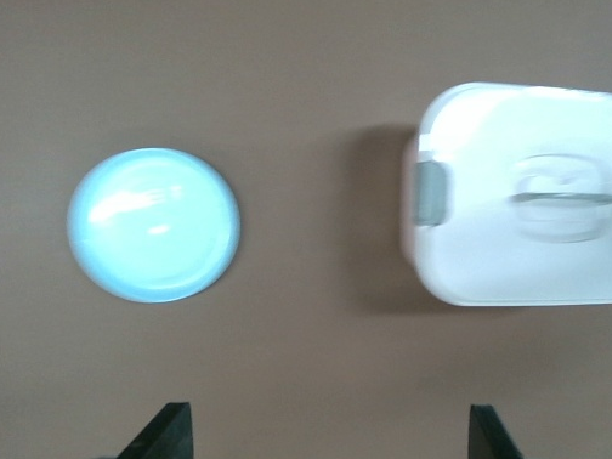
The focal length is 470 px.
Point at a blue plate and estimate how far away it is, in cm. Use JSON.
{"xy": [154, 216], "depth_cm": 57.2}
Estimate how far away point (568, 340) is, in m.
0.715
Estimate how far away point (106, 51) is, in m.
0.552
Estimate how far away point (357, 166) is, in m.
0.627
